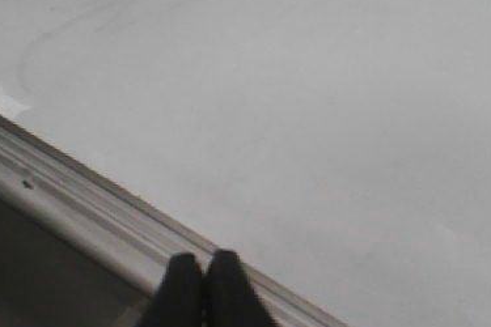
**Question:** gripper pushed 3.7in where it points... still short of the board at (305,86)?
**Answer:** no

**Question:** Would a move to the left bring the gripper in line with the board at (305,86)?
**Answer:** no

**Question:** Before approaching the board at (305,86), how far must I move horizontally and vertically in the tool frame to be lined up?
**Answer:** 1.0in right / 0.8in up

